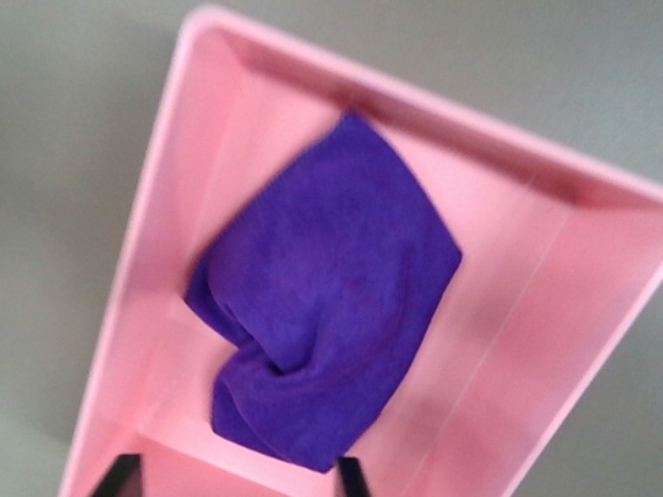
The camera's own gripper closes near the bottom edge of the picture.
(1) Give me the in-plane correction for aiming the gripper at the pink bin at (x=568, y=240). Roughly is fine. Answer in a sentence.
Solution: In the plane at right angles to the fingers, the tool must move to align with the pink bin by 0.19 m right and 0.07 m up.
(2) How far ahead, along the approach direction, is the pink bin from the gripper fingers? Roughly is fine. Answer in a sentence.
Solution: Measured along the approach axis, the fingertips are short of the pink bin by 0.16 m.
(3) my fingertips and the cloth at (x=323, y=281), less than 0.1 m apart? Answer yes or no.
Solution: no
